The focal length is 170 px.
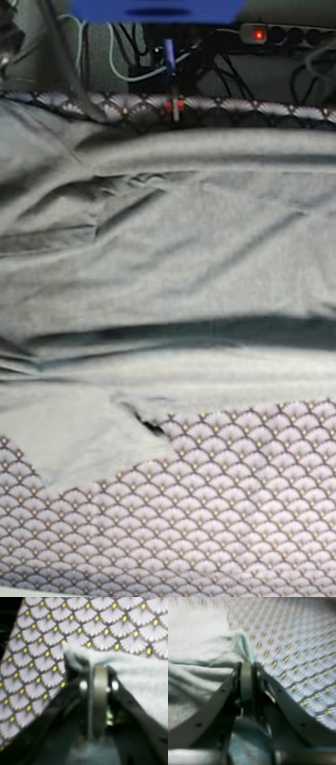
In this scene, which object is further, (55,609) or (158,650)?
(55,609)

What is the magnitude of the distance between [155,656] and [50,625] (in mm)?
161

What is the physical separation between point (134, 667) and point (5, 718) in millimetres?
186

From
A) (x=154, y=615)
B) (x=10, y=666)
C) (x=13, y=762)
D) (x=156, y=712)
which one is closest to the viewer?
(x=13, y=762)

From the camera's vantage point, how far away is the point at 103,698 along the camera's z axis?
97mm

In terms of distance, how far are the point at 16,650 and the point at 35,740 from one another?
0.235 metres

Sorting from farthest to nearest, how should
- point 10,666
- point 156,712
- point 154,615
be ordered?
point 10,666 → point 154,615 → point 156,712

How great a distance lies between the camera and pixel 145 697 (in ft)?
0.559

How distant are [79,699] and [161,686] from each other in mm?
112

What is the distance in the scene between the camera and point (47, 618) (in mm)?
267

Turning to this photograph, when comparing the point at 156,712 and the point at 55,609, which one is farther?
the point at 55,609

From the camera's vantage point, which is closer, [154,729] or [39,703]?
[154,729]

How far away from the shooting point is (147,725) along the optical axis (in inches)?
2.71

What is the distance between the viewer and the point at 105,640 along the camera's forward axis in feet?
0.729

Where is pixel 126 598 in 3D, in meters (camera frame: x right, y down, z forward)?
(0.057, -0.111, 0.229)

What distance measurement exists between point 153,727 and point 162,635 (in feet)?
0.530

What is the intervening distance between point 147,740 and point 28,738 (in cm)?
4.5

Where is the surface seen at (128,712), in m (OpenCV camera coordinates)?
(0.022, 0.015, 0.080)

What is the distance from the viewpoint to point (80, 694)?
95 mm

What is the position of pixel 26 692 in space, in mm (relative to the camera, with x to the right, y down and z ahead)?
(-80, 17, 240)

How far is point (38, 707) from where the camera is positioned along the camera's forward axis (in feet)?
0.746

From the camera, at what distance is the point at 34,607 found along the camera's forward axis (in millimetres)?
283

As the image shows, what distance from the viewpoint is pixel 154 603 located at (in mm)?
212
